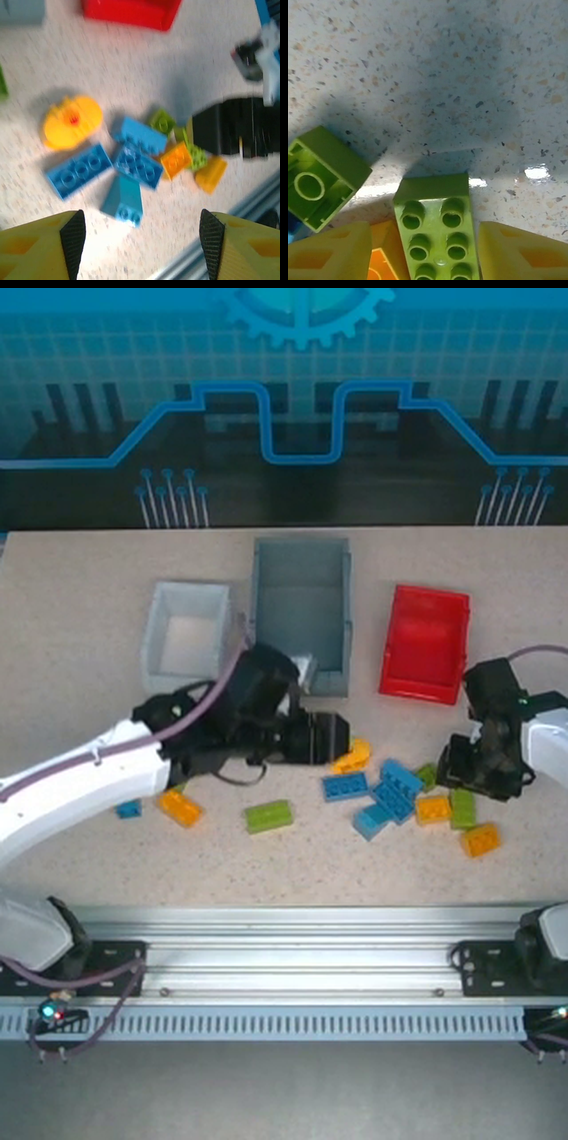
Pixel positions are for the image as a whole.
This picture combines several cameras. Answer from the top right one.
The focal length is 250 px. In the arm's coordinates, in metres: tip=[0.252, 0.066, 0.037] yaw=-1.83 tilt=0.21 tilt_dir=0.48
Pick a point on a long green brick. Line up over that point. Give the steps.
Long green brick: pixel (440, 247)
Spot straight below the gripper: (427, 216)
Error right in the picture: about 0.005 m
Error up in the picture: about -0.015 m
Picture right, in the arm's axes = (cos(yaw), sin(yaw)) = (cos(-1.83), sin(-1.83)) = (-0.256, -0.967)
Picture up, in the arm's axes = (-sin(yaw), cos(yaw)) = (0.967, -0.256)
Move = error right * picture right + error up * picture up = 0.005 * (-0.256, -0.967) + (-0.015) * (0.967, -0.256) = (-0.016, -0.001) m
New position = tip + move = (0.252, 0.066) + (-0.016, -0.001) = (0.236, 0.065) m
Length of the move = sqrt((-0.016)^2 + (-0.001)^2) = 0.016 m
Lined up to begin with (within 0.02 m)? 0.016 < 0.02, so yes
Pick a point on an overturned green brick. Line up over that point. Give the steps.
Overturned green brick: pixel (315, 177)
Spot straight below the gripper: (427, 216)
Error right in the picture: about -0.050 m
Error up in the picture: about 0.013 m
Picture right, in the arm's axes = (cos(yaw), sin(yaw)) = (cos(-1.83), sin(-1.83)) = (-0.256, -0.967)
Picture up, in the arm's axes = (-sin(yaw), cos(yaw)) = (0.967, -0.256)
Move = error right * picture right + error up * picture up = -0.050 * (-0.256, -0.967) + 0.013 * (0.967, -0.256) = (0.025, 0.045) m
New position = tip + move = (0.252, 0.066) + (0.025, 0.045) = (0.277, 0.111) m
Length of the move = sqrt(0.025^2 + 0.045^2) = 0.051 m
Lined up to begin with (within 0.02 m)? 0.051 >= 0.02, so no
